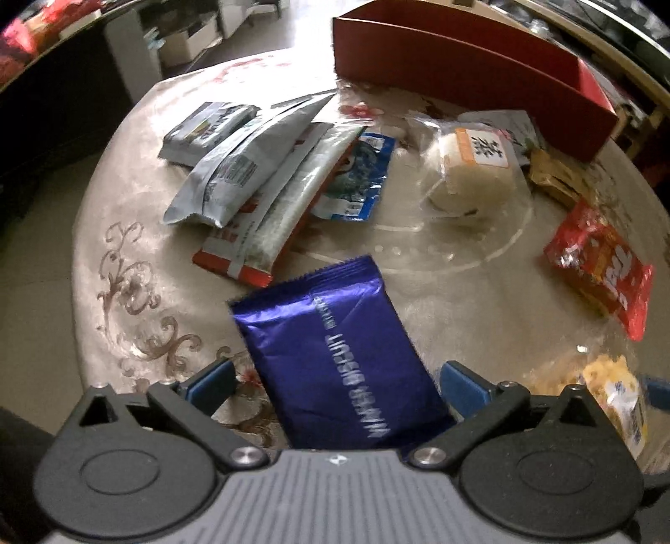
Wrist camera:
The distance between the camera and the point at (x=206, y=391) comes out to 4 inches.
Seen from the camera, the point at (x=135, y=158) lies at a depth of 9 inches.
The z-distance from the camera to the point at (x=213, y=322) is 6 inches.
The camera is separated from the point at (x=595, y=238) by 6 inches.
